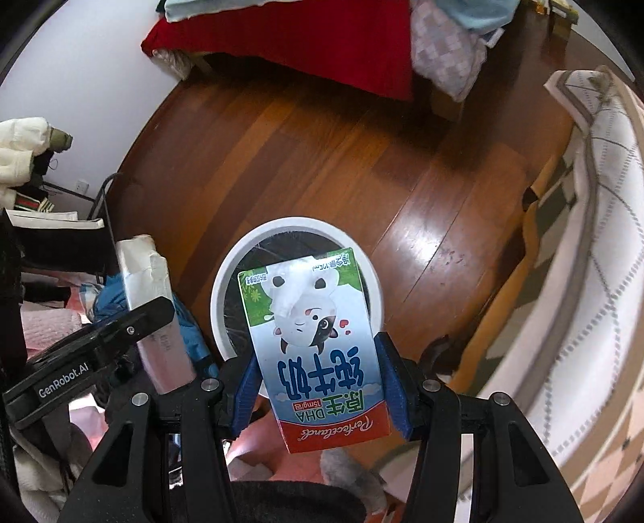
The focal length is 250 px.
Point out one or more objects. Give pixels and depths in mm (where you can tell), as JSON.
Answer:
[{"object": "white quilted cushion", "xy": [596, 241]}, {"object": "milk carton", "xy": [318, 350], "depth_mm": 94}, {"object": "bin", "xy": [226, 274], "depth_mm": 355}, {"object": "package", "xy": [145, 274], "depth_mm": 156}]

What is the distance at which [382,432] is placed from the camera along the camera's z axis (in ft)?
0.30

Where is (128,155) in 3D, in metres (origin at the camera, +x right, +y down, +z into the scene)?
(-1.167, -0.721, 1.043)

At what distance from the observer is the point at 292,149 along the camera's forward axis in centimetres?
67.3

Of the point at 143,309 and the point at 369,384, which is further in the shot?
the point at 143,309

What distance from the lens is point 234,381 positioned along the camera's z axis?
0.08m

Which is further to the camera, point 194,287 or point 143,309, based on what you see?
point 194,287

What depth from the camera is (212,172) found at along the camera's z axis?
77.8cm

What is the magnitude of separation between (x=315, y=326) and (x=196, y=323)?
2.392 ft

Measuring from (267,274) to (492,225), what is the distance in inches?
22.57

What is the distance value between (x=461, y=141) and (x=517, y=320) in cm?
54.7

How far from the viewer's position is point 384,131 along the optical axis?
1.925 ft

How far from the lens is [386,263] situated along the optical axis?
54.6 cm

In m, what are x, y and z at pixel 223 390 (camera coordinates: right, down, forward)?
(-0.033, 0.039, 0.073)

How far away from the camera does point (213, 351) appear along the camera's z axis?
665 millimetres

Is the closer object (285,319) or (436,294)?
(285,319)

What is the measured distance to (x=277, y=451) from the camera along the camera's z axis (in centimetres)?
56.1
